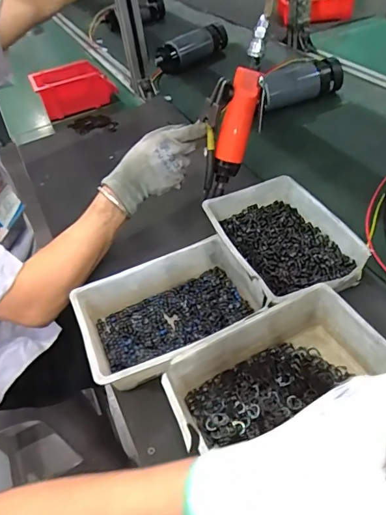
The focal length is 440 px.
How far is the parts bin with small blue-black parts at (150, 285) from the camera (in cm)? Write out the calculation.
Endpoints: (85, 353), (260, 286)
True size: about 22.2 cm
Size in pixels = sqrt((260 - 85)^2 + (353 - 286)^2) = 187 px
Distance = focal length * true size / size in pixels = 440 * 22.2 / 187 = 52.2 cm
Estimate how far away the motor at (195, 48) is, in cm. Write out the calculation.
Endpoints: (155, 65), (226, 30)
True size: about 20.9 cm
Size in pixels = sqrt((226 - 155)^2 + (65 - 30)^2) = 79 px
Distance = focal length * true size / size in pixels = 440 * 20.9 / 79 = 116.4 cm
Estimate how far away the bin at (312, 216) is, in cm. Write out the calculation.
Endpoints: (203, 203), (360, 280)
True size: about 23.0 cm
Size in pixels = sqrt((360 - 203)^2 + (280 - 203)^2) = 175 px
Distance = focal length * true size / size in pixels = 440 * 23.0 / 175 = 57.8 cm
